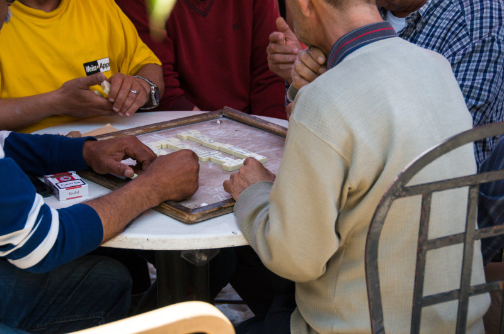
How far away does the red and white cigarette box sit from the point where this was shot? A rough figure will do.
Approximately 4 feet.
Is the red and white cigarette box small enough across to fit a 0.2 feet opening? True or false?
True.
